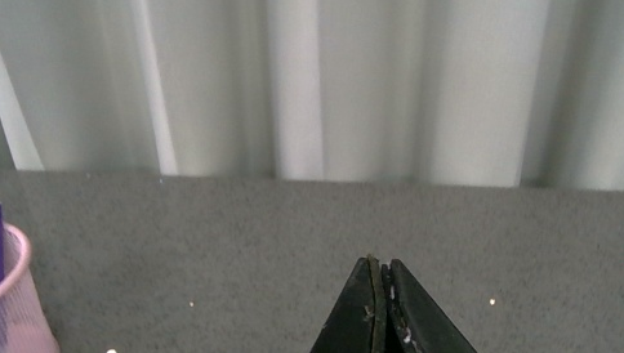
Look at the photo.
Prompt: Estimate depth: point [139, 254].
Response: I'd estimate 0.503 m.

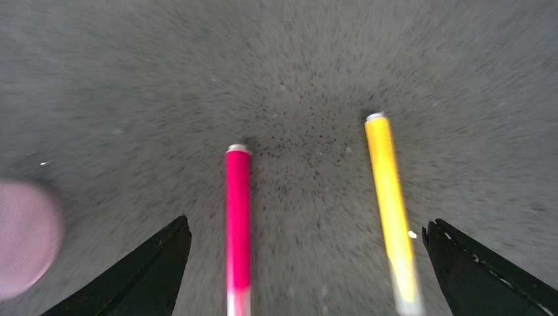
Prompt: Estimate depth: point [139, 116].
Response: I'd estimate 0.224 m.

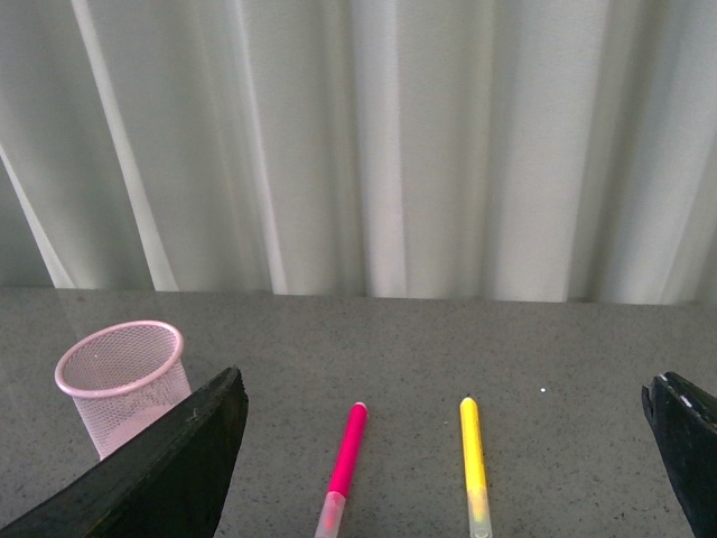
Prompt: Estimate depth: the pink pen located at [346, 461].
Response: I'd estimate 0.394 m.

